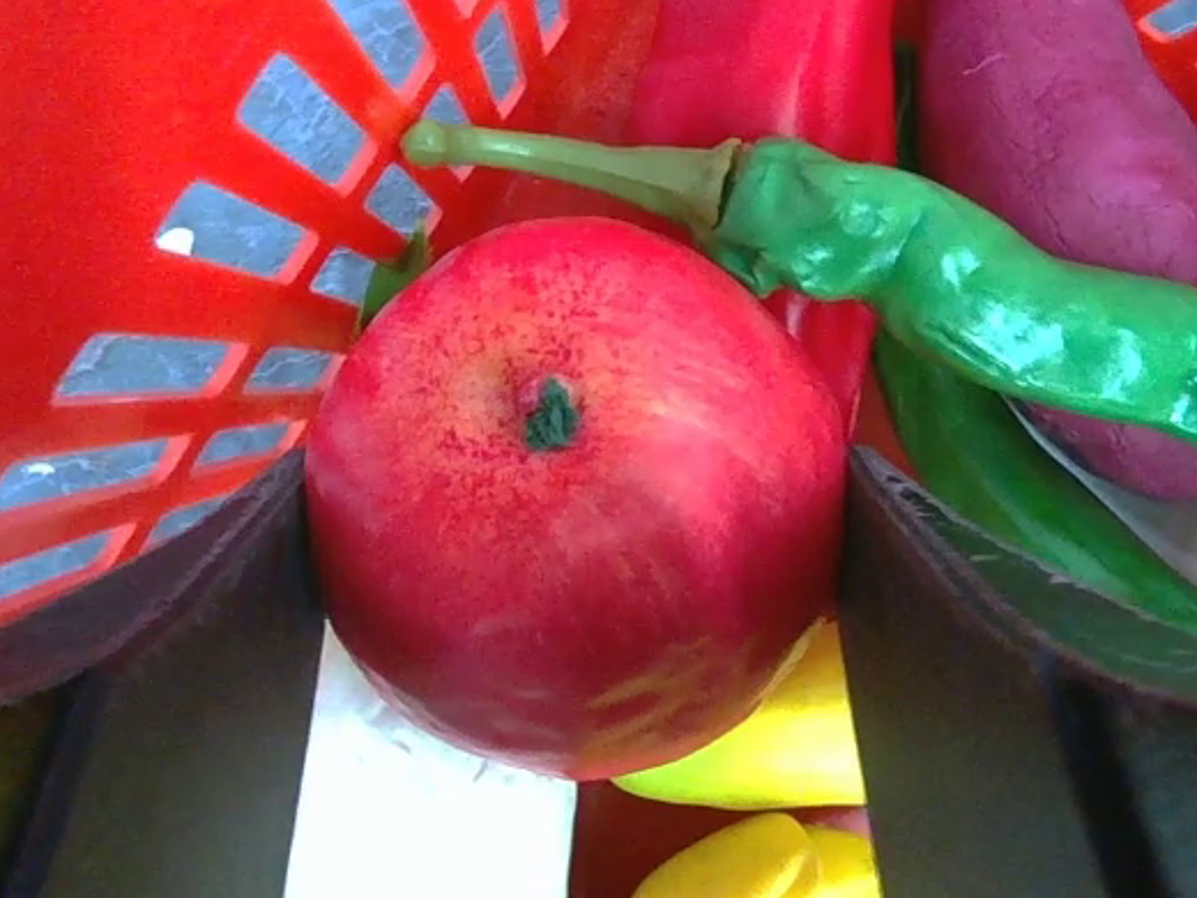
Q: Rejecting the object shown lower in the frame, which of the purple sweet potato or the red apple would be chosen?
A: the purple sweet potato
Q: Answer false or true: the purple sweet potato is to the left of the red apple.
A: false
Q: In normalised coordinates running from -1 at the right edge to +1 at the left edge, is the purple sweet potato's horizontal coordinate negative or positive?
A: negative
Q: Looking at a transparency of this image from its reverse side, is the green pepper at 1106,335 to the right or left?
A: left
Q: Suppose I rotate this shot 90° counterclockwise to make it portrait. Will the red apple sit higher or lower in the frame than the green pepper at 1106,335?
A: lower
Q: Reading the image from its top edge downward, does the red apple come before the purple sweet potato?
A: no
